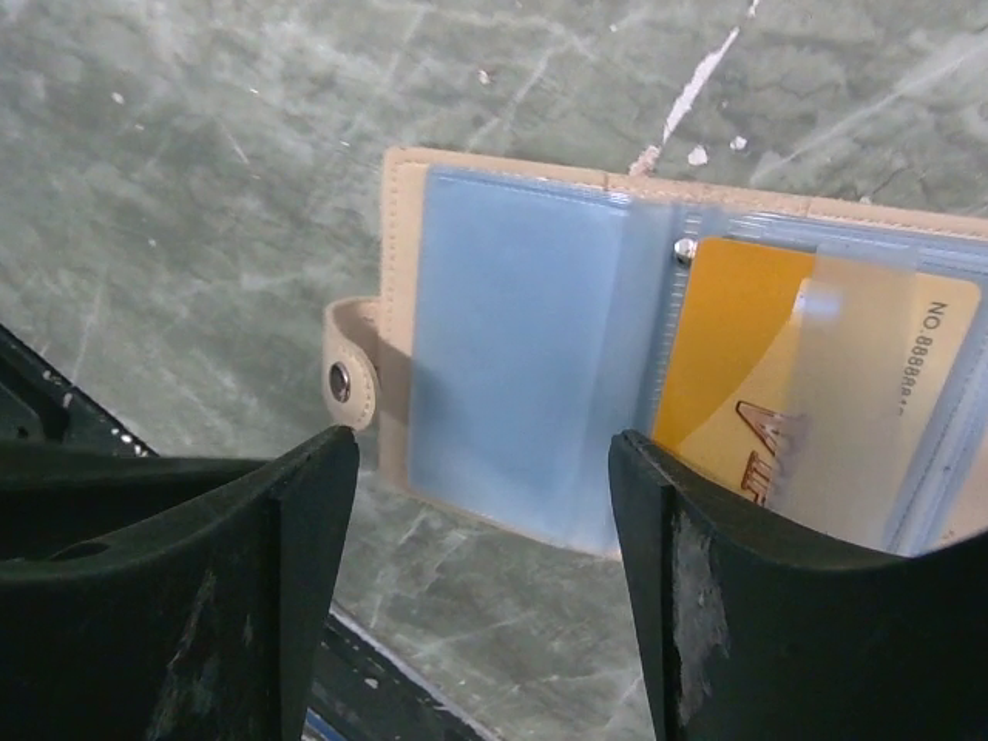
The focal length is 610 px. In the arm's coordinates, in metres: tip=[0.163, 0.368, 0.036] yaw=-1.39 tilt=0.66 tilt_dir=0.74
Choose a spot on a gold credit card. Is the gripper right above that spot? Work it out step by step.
Gold credit card: pixel (734, 363)
Where the gripper would land: (515, 412)
Offset right in the image ≈ 0.053 m
Offset up in the image ≈ 0.023 m
Image right, in the arm's axes = (cos(yaw), sin(yaw)) = (cos(-1.39), sin(-1.39)) = (0.180, -0.984)
Image up, in the arm's axes = (-sin(yaw), cos(yaw)) = (0.984, 0.180)
Move = offset right × image right + offset up × image up = 0.053 × (0.180, -0.984) + 0.023 × (0.984, 0.180) = (0.032, -0.048) m
New position = tip + move = (0.163, 0.368) + (0.032, -0.048) = (0.195, 0.320) m
Distance to move = √(0.032² + (-0.048)²) = 0.058 m
Lined up (within 0.02 m)? 0.058 ≥ 0.02, so no
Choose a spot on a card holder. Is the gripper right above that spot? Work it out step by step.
Card holder: pixel (510, 371)
Where the gripper would land: (515, 412)
Offset right in the image ≈ -0.002 m
Offset up in the image ≈ 0.012 m
Image right, in the arm's axes = (cos(yaw), sin(yaw)) = (cos(-1.39), sin(-1.39)) = (0.180, -0.984)
Image up, in the arm's axes = (-sin(yaw), cos(yaw)) = (0.984, 0.180)
Move = offset right × image right + offset up × image up = -0.002 × (0.180, -0.984) + 0.012 × (0.984, 0.180) = (0.011, 0.004) m
New position = tip + move = (0.163, 0.368) + (0.011, 0.004) = (0.174, 0.372) m
Distance to move = √(0.011² + 0.004²) = 0.012 m
Lined up (within 0.02 m)? 0.012 < 0.02, so yes
